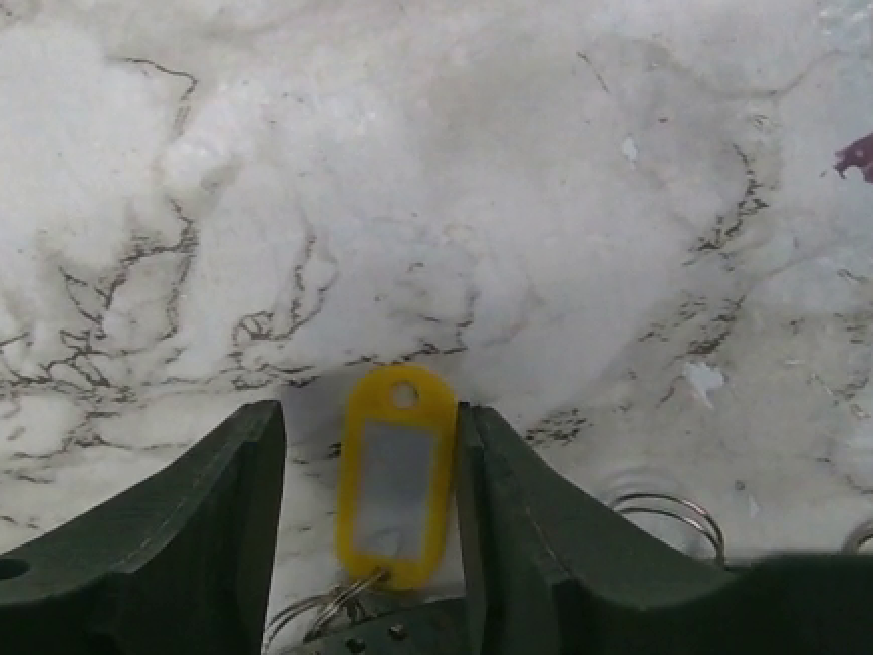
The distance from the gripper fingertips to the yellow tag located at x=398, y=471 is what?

14 mm

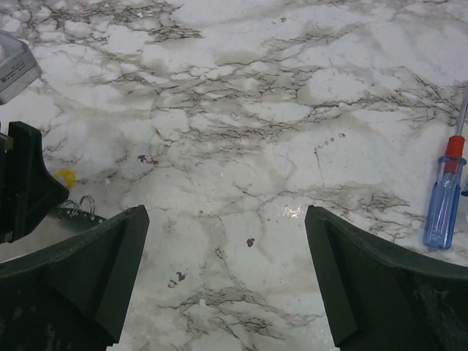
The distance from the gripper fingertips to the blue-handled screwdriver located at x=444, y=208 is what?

249 mm

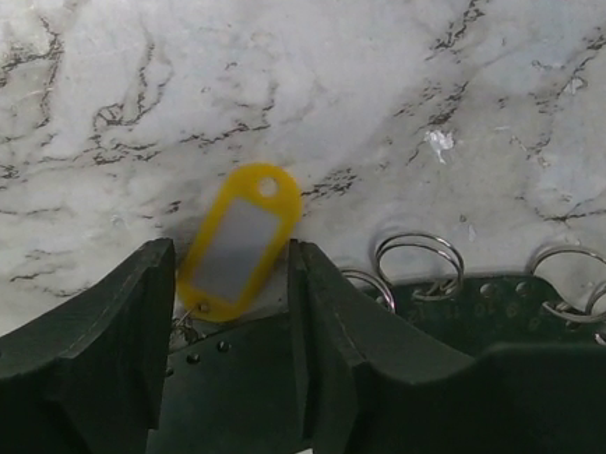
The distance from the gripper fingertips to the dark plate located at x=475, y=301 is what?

70 mm

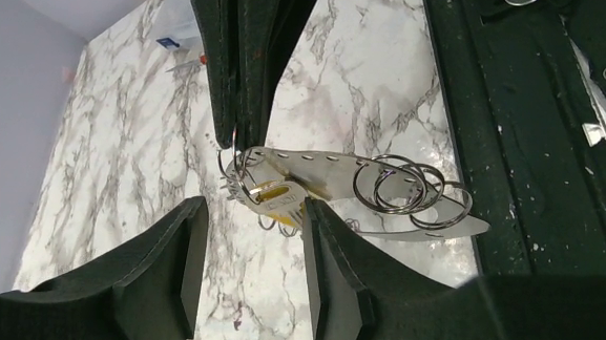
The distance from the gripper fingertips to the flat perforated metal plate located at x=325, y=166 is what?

30 mm

